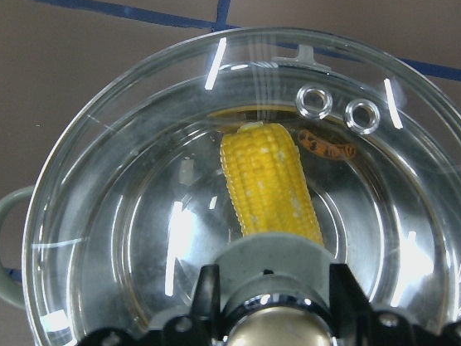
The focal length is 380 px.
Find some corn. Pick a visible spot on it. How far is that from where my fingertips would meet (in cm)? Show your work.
Where the fingertips would meet: at (274, 288), depth ≈ 16.0 cm
Corn: at (261, 163), depth ≈ 23.1 cm
Ahead = object depth − fingertip depth = 23.1 − 16.0 = 7.1 cm
Right of the fingertips ≈ -0.3 cm
Down from the fingertips ≈ -4.9 cm
Total distance = √(ahead² + right² + down²) = √(7.1² + (-0.3)² + (-4.9)²) = 8.6 cm
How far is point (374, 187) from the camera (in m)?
0.26
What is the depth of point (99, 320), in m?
0.21
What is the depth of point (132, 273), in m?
0.25
